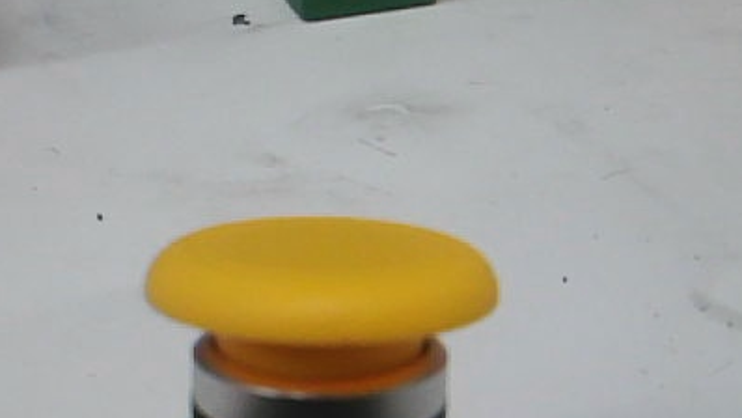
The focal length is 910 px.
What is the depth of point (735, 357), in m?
0.19
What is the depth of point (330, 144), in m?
0.24
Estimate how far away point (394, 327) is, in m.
0.10
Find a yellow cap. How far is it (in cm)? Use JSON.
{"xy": [323, 297], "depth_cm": 9.7}
